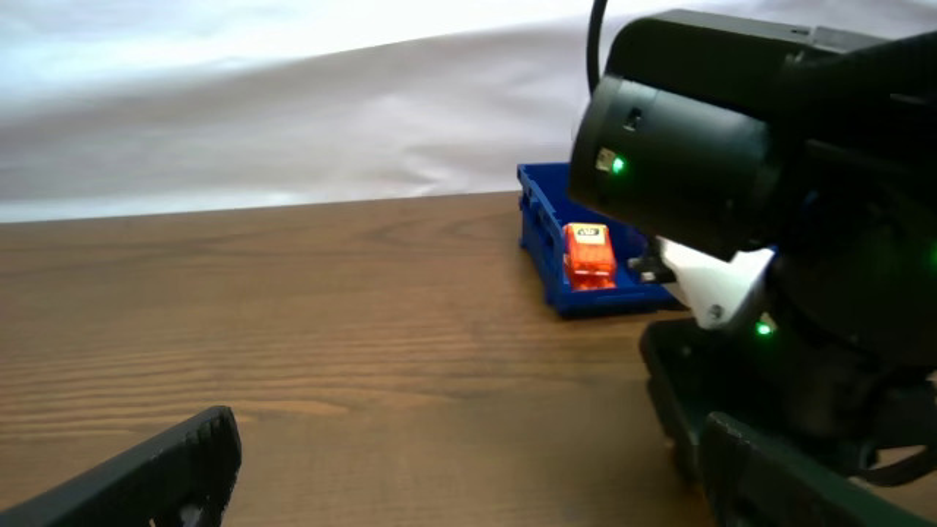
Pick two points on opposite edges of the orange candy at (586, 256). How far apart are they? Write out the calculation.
Physical span: about 4.2 cm
Opposite edges: (564, 257), (613, 255)
Span in pixels = sqrt((613 - 564)^2 + (257 - 255)^2) = 49 px
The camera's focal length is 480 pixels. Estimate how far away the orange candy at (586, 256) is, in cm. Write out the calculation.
Depth = focal length * physical span / span in pixels = 480 * 4.2 / 49 = 41.1 cm
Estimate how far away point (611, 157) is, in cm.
14.9
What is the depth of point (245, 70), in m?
0.534
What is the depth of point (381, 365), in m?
0.360
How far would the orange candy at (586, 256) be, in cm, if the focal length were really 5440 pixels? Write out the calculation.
Depth = focal length * physical span / span in pixels = 5440 * 4.2 / 49 = 466.3 cm
